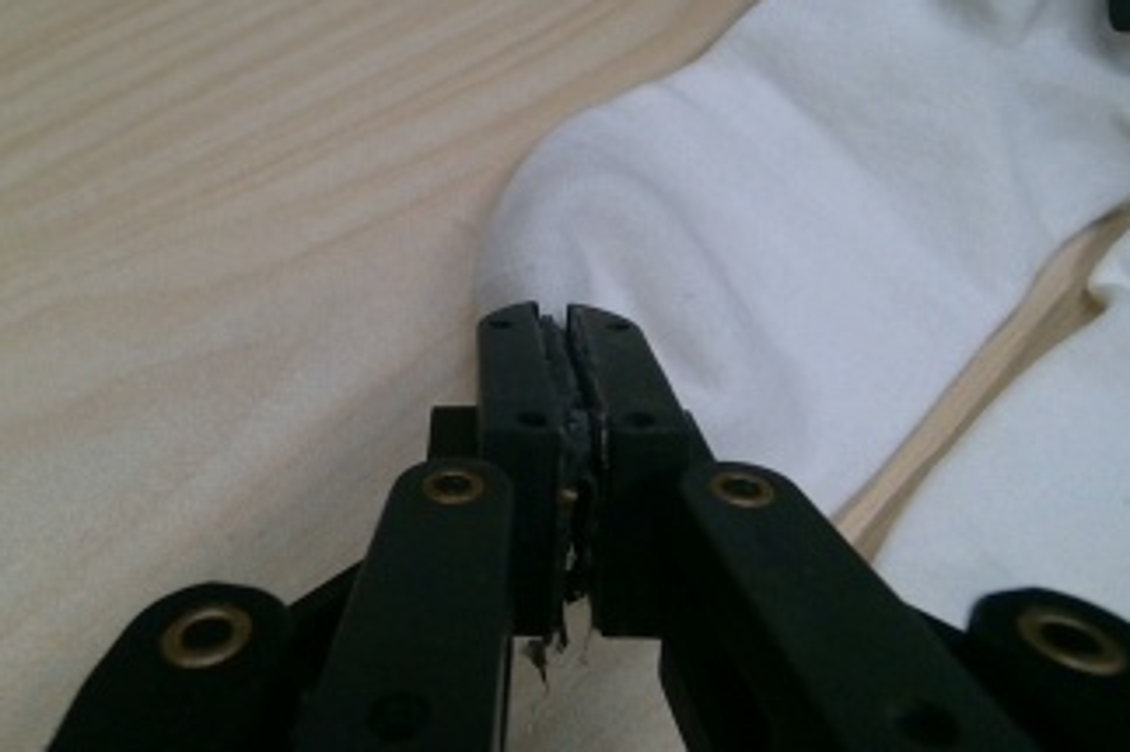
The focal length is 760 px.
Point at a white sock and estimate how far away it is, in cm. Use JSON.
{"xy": [813, 204], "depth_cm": 15.1}
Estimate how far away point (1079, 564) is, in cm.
12.1
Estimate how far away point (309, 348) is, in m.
0.126
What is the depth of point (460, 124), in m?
0.152
